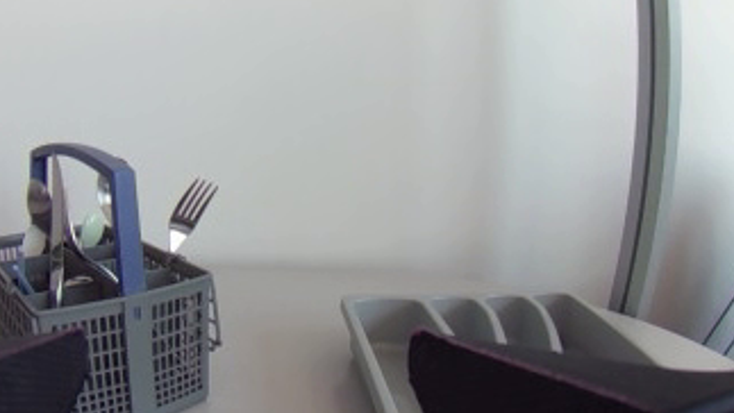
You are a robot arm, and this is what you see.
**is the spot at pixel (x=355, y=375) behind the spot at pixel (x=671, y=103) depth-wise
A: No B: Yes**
A

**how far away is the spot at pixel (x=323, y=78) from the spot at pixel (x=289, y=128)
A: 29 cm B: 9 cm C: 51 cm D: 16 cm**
B

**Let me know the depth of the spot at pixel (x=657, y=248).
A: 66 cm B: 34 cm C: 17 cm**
A

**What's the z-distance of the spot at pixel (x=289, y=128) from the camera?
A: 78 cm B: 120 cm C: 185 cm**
A

